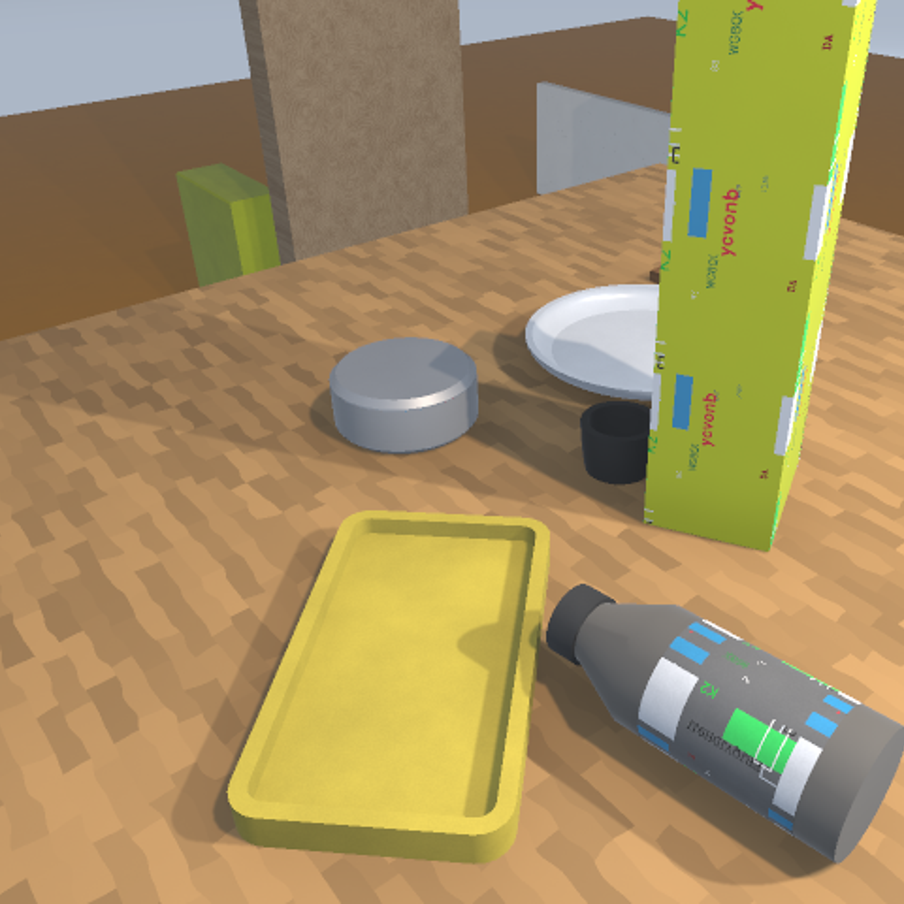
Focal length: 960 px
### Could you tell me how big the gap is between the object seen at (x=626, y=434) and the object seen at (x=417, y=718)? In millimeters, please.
63

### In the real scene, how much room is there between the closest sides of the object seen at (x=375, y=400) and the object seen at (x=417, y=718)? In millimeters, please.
71

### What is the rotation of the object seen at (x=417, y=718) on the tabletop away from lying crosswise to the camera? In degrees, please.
81

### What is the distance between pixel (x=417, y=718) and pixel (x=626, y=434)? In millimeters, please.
222

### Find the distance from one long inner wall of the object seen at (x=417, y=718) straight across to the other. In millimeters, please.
87

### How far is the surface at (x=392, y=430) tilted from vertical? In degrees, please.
0

